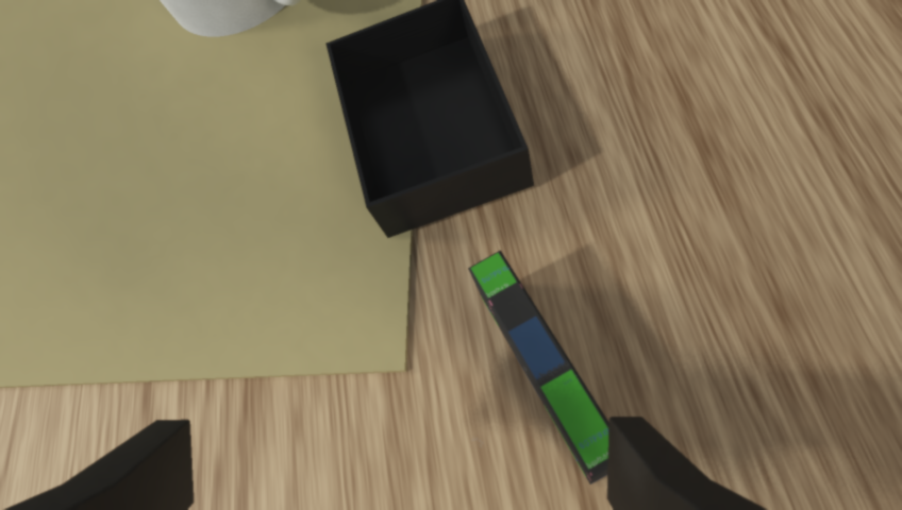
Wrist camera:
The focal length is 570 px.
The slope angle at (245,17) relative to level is 89°.
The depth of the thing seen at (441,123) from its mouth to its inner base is 2.3 cm.
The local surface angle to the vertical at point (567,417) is 90°.
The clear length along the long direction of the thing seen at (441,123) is 8.1 cm.
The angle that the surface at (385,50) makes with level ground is 90°.
